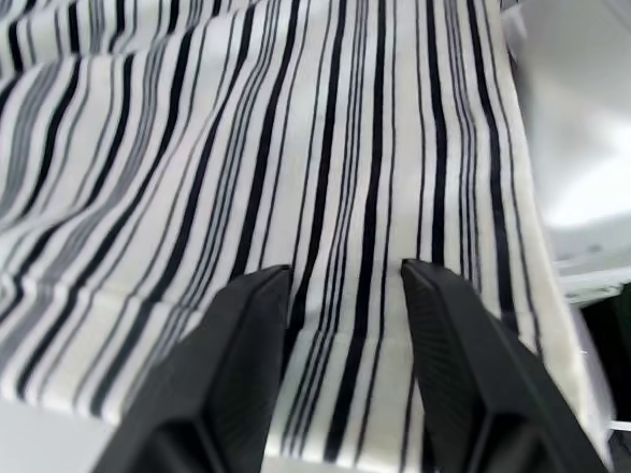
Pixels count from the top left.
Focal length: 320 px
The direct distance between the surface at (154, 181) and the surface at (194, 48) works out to 0.06 m.
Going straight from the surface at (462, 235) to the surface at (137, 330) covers 0.10 m.
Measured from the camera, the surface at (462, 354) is 0.06 m away.
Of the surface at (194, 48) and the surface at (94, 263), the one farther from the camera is the surface at (194, 48).
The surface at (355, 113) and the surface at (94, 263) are 0.11 m apart.
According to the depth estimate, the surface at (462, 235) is 0.10 m from the camera.
